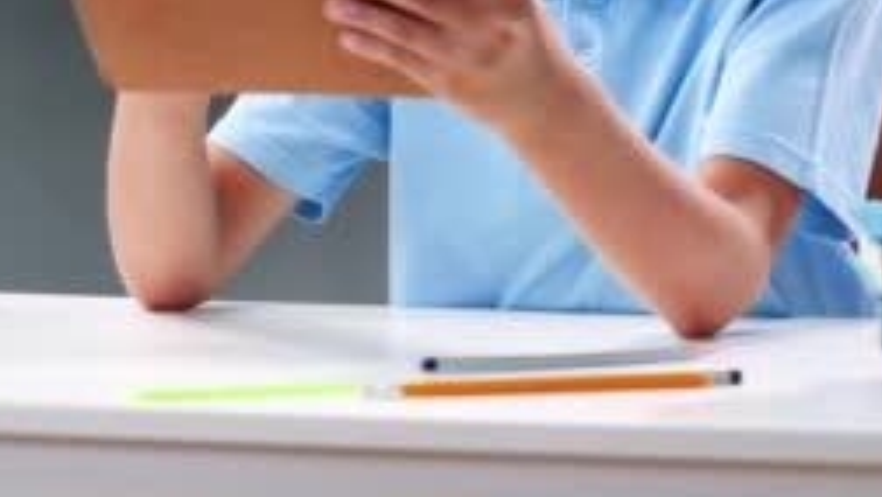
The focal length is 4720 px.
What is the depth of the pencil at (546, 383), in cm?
229.1
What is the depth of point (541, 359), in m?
2.350
